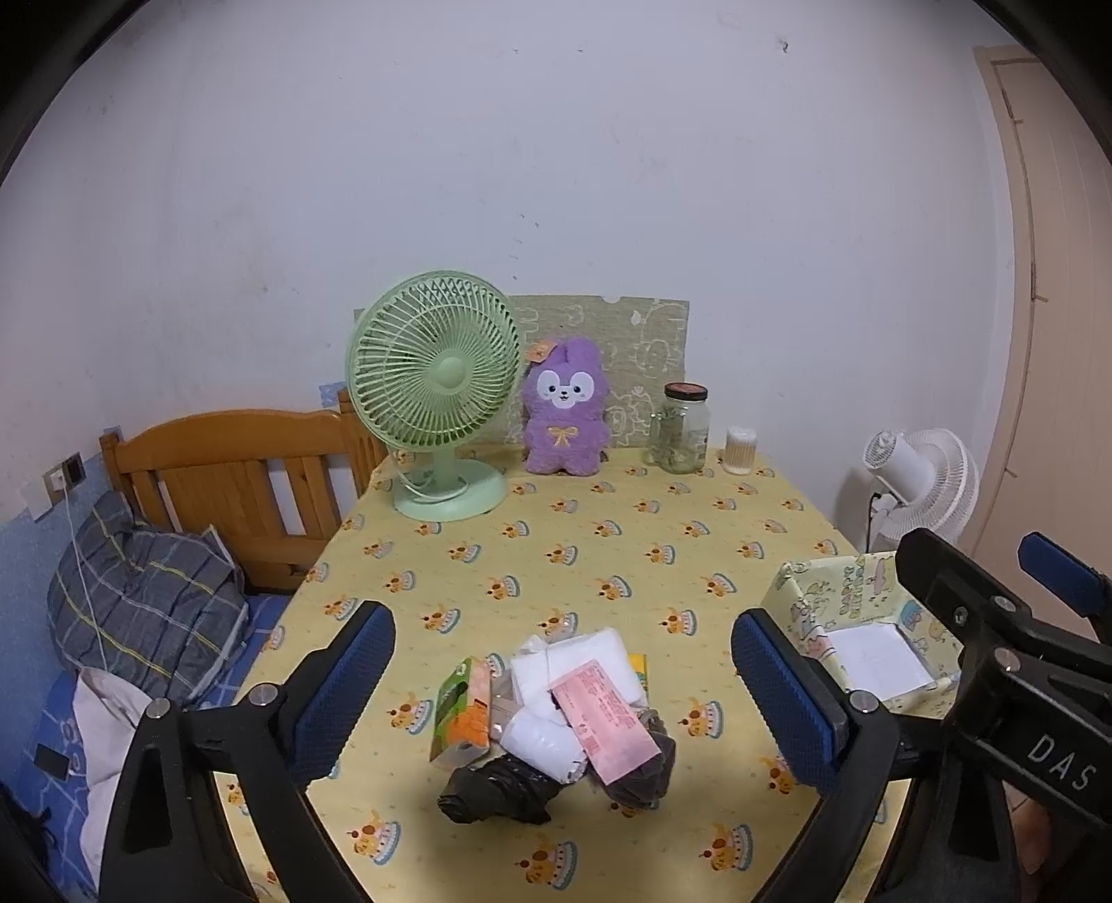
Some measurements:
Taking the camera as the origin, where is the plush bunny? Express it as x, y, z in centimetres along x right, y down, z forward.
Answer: (0.8, -14.8, 65.6)
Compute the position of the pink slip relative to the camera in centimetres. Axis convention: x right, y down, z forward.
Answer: (2.7, 14.9, 23.8)
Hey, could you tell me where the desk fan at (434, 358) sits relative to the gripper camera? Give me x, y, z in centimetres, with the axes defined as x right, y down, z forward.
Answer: (-13.3, -13.4, 42.6)
